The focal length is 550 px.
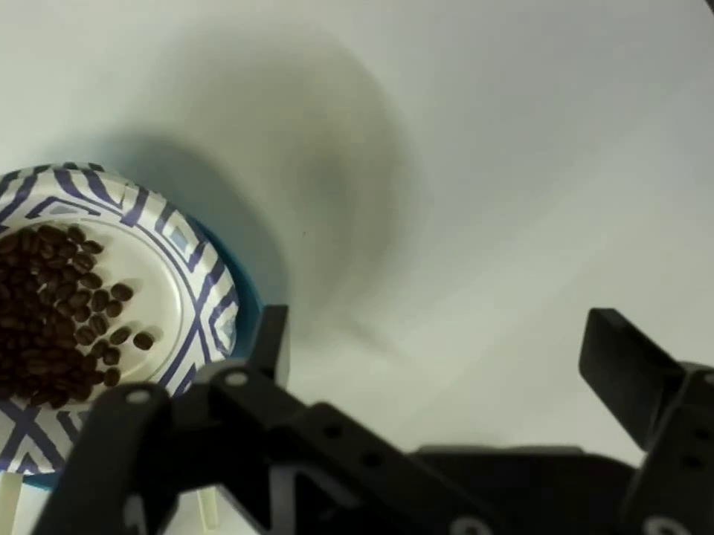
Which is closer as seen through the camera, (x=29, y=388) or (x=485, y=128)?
(x=29, y=388)

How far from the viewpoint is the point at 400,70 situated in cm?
31.9

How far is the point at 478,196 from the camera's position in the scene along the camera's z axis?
1.152 feet

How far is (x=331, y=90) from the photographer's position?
12.41 inches

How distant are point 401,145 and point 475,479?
266 millimetres

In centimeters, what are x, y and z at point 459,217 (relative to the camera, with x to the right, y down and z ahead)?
(6.5, -3.2, 35.3)

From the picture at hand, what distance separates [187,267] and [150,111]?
103mm

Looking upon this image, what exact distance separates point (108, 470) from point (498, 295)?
32.0cm

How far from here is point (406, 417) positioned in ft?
1.286

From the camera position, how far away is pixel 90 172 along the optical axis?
24.2 cm

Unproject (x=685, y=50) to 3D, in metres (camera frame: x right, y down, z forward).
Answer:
(0.202, -0.134, 0.348)

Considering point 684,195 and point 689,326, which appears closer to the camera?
point 684,195

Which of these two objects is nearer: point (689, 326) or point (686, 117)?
point (686, 117)

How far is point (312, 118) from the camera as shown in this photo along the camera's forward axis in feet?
1.044

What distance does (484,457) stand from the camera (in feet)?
0.316

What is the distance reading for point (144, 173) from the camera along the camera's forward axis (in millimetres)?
311

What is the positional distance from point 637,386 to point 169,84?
0.888ft

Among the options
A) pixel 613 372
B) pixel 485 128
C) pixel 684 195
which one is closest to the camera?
pixel 613 372

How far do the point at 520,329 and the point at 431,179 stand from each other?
0.128 m

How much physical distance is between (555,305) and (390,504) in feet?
1.115

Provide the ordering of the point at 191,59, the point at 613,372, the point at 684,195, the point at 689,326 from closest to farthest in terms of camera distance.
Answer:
the point at 613,372 → the point at 191,59 → the point at 684,195 → the point at 689,326

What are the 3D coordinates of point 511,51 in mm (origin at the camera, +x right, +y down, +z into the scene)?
(91, -128, 328)

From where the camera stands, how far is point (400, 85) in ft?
1.055
